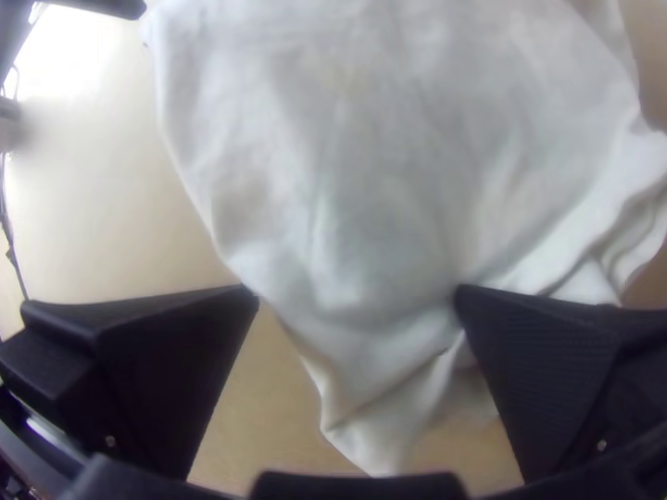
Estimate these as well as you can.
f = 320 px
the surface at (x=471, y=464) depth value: 168 mm
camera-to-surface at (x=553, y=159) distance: 92 mm
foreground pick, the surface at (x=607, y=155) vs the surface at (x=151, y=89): the surface at (x=607, y=155)
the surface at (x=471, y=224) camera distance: 99 mm
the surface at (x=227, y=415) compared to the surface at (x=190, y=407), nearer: the surface at (x=190, y=407)
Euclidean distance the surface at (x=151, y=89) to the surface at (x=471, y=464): 364 mm
